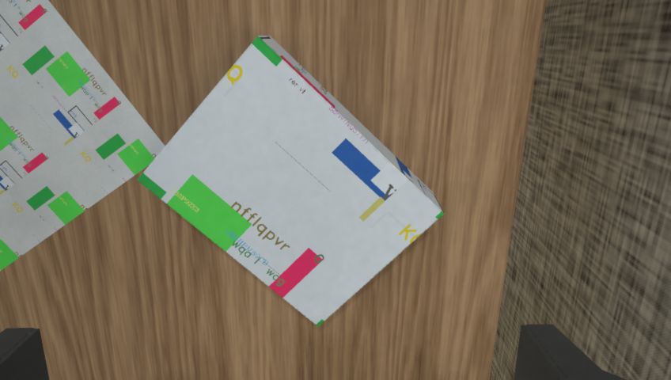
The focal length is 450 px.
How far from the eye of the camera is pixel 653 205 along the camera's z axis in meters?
0.343

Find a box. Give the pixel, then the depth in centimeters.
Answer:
(291, 183), 21.2 centimeters

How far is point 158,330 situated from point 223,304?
0.151ft

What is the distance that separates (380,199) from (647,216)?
0.851 ft

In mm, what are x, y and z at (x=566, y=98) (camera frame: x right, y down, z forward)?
(246, -97, 482)

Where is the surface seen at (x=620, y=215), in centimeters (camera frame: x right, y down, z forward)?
(24.1, 2.2, 38.4)

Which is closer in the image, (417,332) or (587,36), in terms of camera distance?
(417,332)

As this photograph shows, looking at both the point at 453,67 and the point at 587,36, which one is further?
the point at 587,36

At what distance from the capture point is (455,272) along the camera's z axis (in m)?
0.262

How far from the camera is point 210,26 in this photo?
8.73 inches

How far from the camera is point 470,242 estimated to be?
25.5 cm

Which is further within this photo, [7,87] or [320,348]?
[320,348]

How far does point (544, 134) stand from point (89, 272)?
487 mm

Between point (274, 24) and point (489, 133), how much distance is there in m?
0.121

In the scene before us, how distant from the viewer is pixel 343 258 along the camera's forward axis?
22.4 cm

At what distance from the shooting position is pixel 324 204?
0.215 meters

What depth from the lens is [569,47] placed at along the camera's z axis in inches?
18.87

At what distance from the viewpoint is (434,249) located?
0.844 feet
